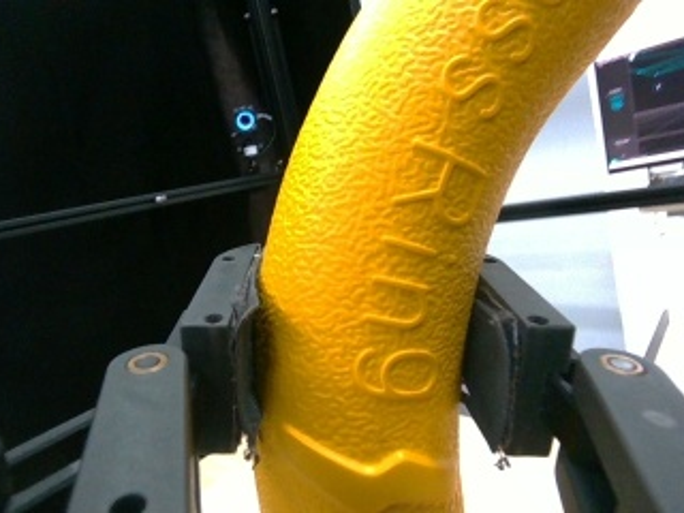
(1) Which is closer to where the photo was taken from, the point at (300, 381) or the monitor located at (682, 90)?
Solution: The point at (300, 381)
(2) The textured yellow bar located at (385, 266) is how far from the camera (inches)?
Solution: 2.9 in
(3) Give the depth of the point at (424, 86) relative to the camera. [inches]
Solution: 2.8 in
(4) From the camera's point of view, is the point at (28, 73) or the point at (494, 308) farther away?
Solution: The point at (28, 73)
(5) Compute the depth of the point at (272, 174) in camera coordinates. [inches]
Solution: 60.5 in
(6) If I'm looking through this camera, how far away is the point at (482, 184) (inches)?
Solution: 2.9 in
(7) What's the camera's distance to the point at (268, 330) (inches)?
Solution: 3.2 in
